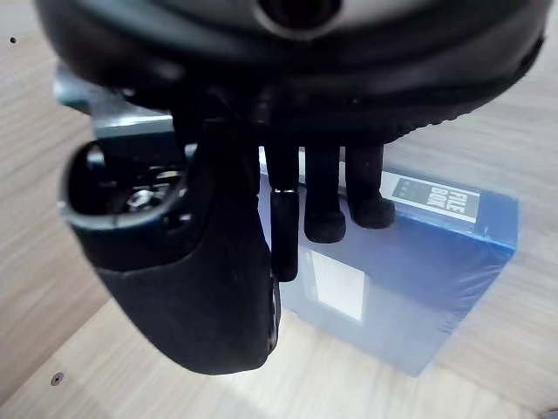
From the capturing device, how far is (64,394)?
0.31 meters

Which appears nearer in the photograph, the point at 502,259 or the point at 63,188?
the point at 63,188

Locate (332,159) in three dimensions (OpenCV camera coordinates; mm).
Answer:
(20, -23, 110)

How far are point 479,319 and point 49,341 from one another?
48.4 cm

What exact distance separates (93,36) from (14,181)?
1.013 feet

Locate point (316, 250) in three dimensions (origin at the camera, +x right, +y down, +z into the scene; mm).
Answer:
(26, 30, 211)

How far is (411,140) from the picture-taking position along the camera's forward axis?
14.0 cm

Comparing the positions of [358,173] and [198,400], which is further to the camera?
[198,400]

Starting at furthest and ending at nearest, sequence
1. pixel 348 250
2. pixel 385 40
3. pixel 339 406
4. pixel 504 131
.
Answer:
1. pixel 339 406
2. pixel 348 250
3. pixel 504 131
4. pixel 385 40

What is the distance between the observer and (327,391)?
30.1 cm

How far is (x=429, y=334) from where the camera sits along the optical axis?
0.700 ft

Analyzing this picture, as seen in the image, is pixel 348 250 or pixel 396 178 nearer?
pixel 396 178

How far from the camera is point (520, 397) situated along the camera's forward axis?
0.859 feet

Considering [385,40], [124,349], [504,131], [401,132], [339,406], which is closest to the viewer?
[385,40]

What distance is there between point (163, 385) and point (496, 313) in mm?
347

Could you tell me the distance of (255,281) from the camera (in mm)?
69

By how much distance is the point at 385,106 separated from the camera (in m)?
0.05

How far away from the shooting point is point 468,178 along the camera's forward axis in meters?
0.14

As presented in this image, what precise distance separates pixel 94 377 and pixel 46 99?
0.32 m

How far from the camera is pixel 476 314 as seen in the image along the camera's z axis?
21.4 cm

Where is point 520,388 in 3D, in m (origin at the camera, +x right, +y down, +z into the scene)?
(0.229, 0.168, 0.249)

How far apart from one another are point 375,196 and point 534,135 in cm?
6.7

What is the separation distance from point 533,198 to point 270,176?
0.13m
